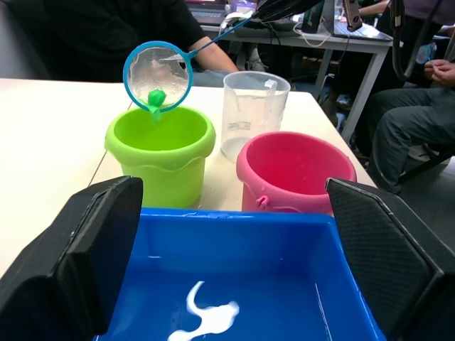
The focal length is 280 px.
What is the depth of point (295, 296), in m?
0.230
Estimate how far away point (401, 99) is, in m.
1.077
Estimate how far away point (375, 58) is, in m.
1.021
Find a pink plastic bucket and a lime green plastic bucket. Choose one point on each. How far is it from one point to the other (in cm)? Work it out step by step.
Pink plastic bucket: at (285, 167), depth ≈ 31.4 cm
Lime green plastic bucket: at (165, 153), depth ≈ 24.9 cm
Difference across the image ≈ 12.2 cm
Depth difference = 31.4 − 24.9 = 6.5 cm
Total distance = √(difference across the image² + depth difference²) = √(12.2² + 6.5²) = 13.8 cm
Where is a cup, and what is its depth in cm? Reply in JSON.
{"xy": [263, 108], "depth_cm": 35.9}
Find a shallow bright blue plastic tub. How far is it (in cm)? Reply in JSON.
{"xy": [279, 264], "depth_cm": 23.9}
